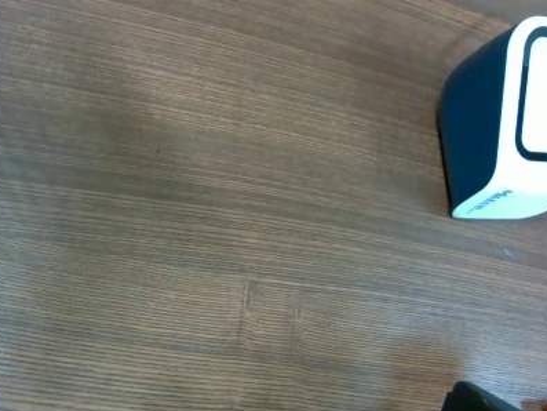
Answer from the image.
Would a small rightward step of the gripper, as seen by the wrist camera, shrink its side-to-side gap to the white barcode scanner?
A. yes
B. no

A.

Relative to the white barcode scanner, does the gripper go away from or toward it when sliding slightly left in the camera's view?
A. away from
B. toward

A.

